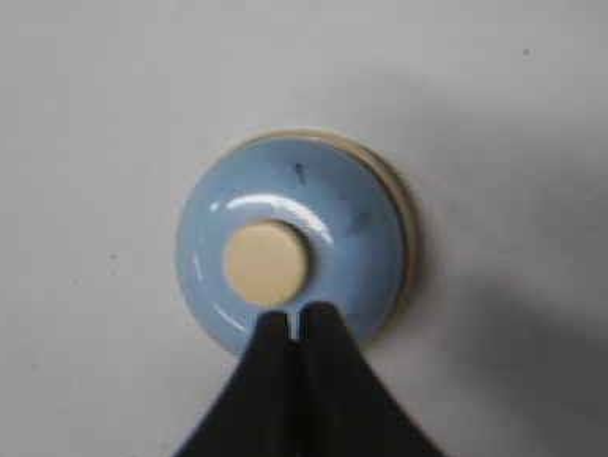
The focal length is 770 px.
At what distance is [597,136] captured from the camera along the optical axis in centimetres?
20.5

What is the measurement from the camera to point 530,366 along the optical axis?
213 millimetres

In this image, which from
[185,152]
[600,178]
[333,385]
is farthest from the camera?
[185,152]

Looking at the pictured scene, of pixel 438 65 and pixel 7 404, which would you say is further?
pixel 7 404

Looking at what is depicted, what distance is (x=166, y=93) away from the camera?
22.6cm

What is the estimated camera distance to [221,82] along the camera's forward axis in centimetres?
22.3

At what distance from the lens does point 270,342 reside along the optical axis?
0.335 ft

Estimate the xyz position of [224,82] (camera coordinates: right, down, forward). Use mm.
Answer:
(-23, -42, 223)

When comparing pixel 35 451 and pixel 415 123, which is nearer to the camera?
pixel 415 123

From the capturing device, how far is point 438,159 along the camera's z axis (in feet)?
0.699

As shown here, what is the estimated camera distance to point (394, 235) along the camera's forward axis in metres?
0.196

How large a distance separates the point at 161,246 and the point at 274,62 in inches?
2.51

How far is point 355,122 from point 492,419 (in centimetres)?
8.8

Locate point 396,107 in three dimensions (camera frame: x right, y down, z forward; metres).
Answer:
(0.026, -0.034, 0.214)

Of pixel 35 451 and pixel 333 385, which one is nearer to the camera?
pixel 333 385

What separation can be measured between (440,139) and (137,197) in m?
0.090

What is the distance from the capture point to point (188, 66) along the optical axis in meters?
0.225

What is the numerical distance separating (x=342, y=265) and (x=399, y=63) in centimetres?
6.4

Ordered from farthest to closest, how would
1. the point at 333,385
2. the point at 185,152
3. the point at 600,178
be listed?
the point at 185,152 → the point at 600,178 → the point at 333,385

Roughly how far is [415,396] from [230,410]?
141mm

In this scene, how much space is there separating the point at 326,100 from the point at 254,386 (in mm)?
138

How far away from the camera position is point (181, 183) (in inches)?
8.95

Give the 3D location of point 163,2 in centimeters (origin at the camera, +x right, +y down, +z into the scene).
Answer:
(-4.2, -6.7, 22.5)
